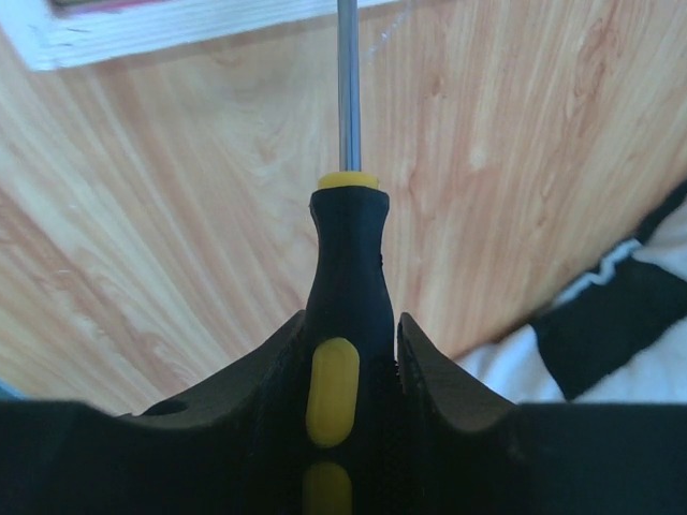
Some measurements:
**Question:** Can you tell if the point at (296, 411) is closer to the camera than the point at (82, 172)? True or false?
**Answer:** True.

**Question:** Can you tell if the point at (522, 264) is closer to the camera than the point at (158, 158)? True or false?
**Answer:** False.

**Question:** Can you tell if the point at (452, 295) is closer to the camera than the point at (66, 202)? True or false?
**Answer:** False.

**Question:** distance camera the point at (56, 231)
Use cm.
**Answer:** 20.8

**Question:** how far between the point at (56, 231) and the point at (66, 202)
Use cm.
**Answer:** 1.7

